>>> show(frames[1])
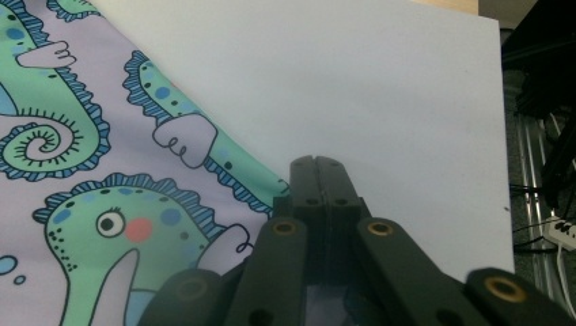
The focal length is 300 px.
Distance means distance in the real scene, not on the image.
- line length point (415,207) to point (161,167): 10 centimeters
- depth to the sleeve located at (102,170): 12 centimeters
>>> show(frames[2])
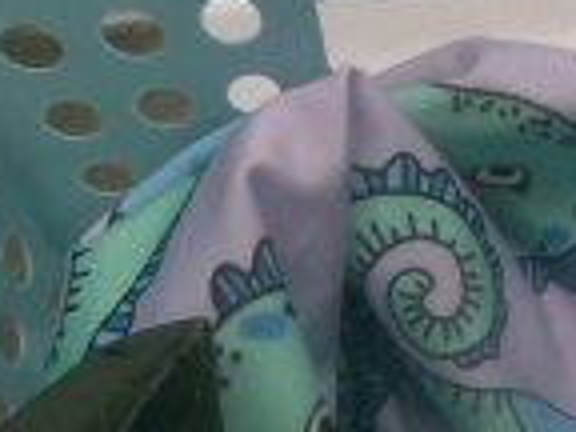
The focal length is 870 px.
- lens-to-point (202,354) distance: 9 centimeters
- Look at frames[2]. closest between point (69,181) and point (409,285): point (409,285)
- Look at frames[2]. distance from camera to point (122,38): 15 centimeters
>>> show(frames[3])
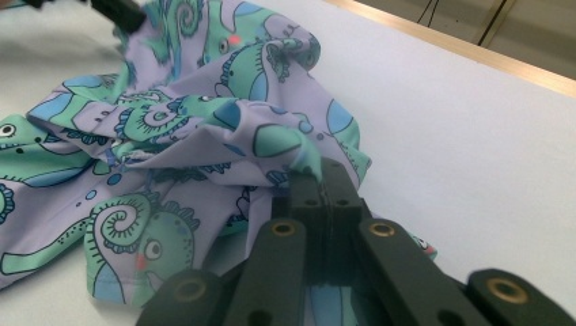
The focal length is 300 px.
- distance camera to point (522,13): 113 centimeters
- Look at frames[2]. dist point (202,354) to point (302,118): 4 centimeters
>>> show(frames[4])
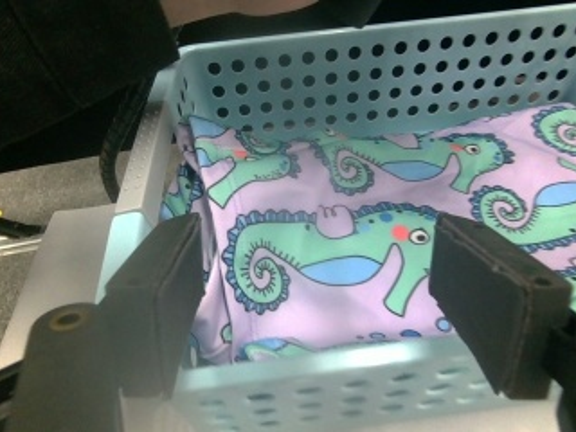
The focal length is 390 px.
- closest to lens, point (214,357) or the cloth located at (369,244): point (214,357)
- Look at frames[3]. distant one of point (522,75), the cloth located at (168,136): point (522,75)
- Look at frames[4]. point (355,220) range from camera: 21 centimeters
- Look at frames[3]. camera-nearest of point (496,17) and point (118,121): point (118,121)
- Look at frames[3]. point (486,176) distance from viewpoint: 22 centimeters
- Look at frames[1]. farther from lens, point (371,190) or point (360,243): point (371,190)
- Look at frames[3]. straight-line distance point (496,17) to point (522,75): 108 centimeters
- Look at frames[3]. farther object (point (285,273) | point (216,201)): point (216,201)
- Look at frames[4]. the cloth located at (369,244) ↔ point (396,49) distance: 14 centimeters
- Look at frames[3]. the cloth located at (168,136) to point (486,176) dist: 22 centimeters
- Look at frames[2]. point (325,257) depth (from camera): 12 centimeters
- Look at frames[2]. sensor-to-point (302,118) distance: 12 centimeters
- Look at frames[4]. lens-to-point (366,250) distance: 19 centimeters
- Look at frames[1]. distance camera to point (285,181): 10 centimeters
